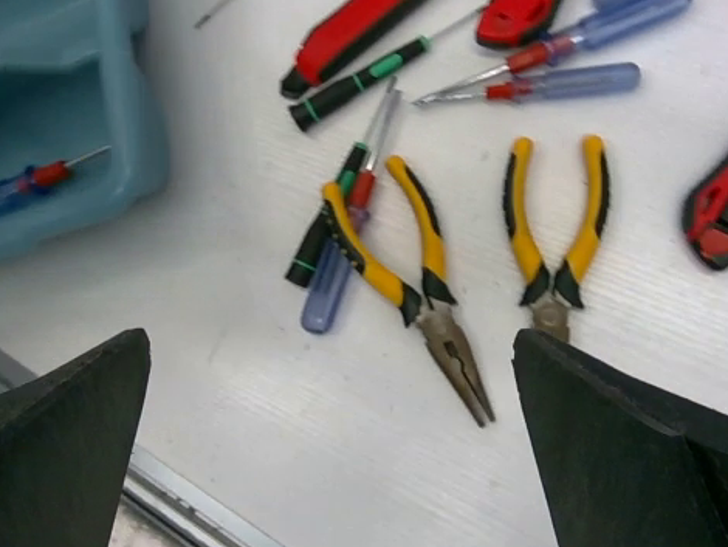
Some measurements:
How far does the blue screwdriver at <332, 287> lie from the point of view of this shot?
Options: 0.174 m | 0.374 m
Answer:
0.374 m
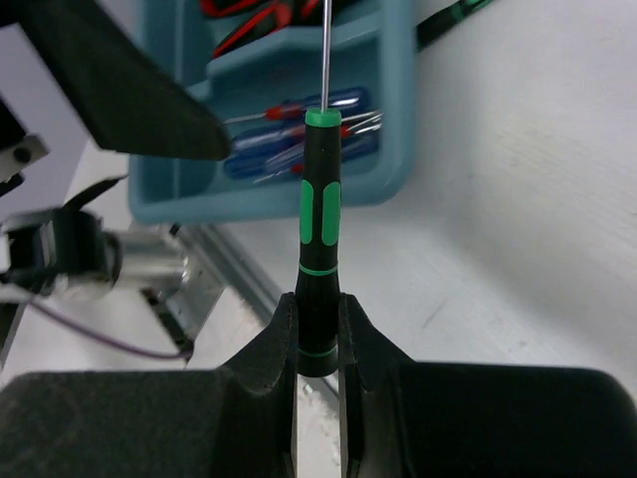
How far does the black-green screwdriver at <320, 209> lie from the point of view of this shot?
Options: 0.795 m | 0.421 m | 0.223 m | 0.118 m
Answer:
0.118 m
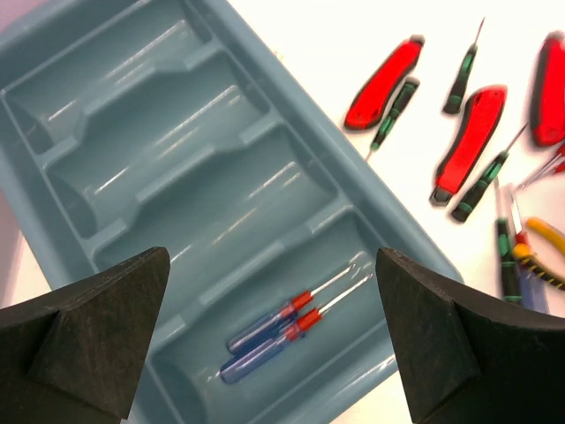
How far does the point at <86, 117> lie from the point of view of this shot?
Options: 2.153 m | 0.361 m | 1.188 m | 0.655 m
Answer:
0.361 m
